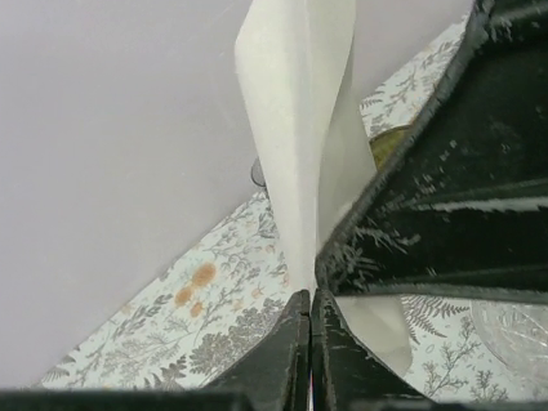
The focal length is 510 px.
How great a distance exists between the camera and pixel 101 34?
1.976 ft

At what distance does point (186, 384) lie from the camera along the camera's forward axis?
616 millimetres

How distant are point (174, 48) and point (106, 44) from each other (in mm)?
80

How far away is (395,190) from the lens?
13.0 cm

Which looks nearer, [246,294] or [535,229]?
[535,229]

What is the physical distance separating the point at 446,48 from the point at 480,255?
0.733 metres

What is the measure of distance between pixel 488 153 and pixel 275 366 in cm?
6.9

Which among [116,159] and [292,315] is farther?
[116,159]

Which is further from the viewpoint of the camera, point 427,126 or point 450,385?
point 450,385

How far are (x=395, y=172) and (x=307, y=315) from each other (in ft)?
0.139

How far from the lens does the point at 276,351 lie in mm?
98

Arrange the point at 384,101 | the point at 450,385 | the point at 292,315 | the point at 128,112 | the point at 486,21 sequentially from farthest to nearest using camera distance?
the point at 384,101 > the point at 128,112 > the point at 450,385 > the point at 292,315 > the point at 486,21

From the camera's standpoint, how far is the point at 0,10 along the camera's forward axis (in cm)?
55.1

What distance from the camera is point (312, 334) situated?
0.360 feet

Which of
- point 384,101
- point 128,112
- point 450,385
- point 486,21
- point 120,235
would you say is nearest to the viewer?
point 486,21

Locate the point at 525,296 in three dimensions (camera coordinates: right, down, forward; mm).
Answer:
(60, 22, 114)

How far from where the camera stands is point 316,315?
0.405ft

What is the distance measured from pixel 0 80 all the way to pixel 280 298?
15.52 inches

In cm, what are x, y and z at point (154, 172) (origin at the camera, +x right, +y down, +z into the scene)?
(-16.0, -4.4, 70.3)

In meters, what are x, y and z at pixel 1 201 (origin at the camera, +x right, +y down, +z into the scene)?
(-0.322, -0.003, 0.630)

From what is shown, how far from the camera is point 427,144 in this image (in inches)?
4.81

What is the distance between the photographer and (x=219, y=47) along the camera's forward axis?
0.670 meters

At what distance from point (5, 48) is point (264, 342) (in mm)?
574
